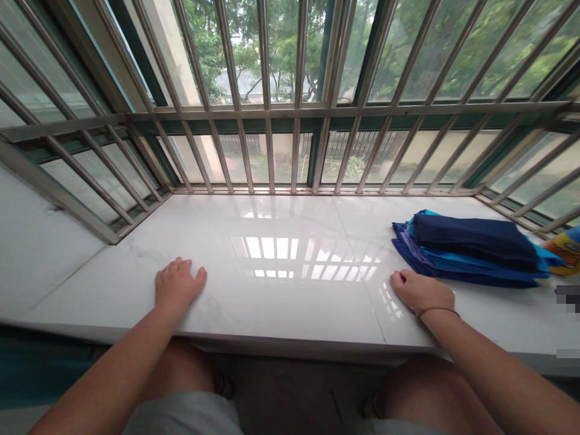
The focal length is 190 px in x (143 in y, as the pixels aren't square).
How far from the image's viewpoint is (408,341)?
1.346ft

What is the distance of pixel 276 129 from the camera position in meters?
0.683

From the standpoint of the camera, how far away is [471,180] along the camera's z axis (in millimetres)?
939

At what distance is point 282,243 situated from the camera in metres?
1.314

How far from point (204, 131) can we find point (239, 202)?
432mm

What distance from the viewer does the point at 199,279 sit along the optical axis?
0.490 metres

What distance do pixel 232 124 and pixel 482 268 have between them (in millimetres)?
981

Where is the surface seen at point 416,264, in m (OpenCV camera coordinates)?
(0.345, 0.171, 0.557)

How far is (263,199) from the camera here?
925 mm

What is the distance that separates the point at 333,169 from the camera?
448.3 cm

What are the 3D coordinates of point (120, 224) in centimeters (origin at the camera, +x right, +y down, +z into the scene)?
(-65.5, 3.4, 67.0)

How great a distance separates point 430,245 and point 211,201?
880 millimetres

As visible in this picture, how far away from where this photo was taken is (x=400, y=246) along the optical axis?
2.043 feet

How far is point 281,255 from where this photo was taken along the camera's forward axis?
1.433 m

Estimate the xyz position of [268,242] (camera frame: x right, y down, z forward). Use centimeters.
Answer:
(-15.9, 23.5, 132.3)
